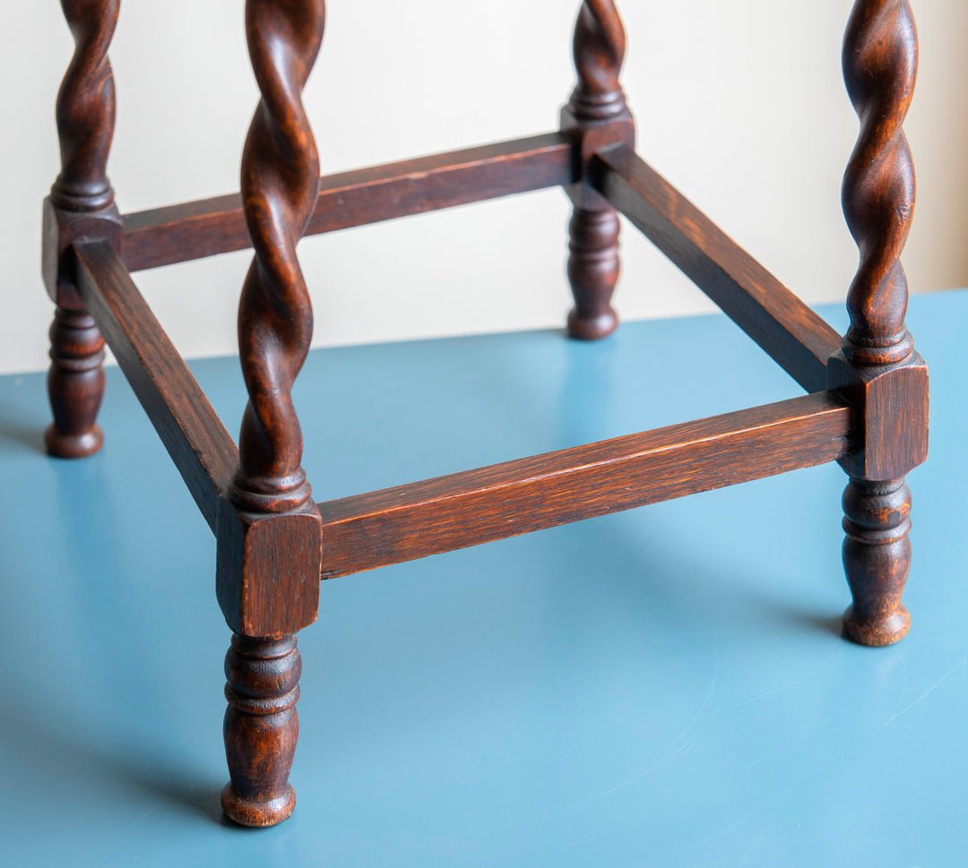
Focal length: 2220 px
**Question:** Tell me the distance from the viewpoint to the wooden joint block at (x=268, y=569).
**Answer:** 866 mm

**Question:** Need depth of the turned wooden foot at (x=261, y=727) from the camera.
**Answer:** 888 mm

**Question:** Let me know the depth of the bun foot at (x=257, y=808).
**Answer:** 908 mm

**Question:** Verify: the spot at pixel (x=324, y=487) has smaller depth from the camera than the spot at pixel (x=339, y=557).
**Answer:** no

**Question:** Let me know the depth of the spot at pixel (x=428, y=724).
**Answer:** 964 mm

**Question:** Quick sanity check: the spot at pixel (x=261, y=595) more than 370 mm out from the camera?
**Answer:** yes

